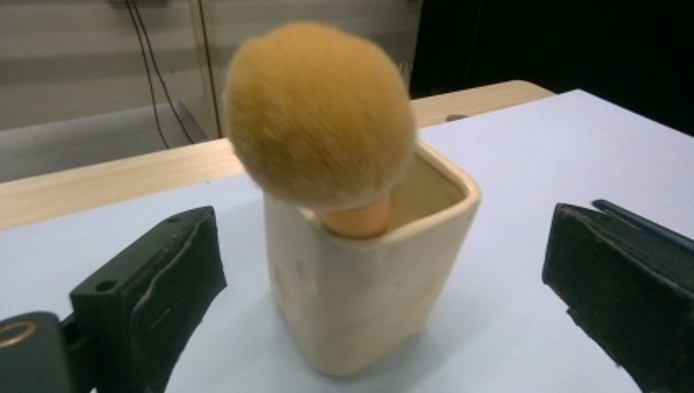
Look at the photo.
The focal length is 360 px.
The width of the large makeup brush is 43 millimeters.
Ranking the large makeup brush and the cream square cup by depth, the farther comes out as the cream square cup.
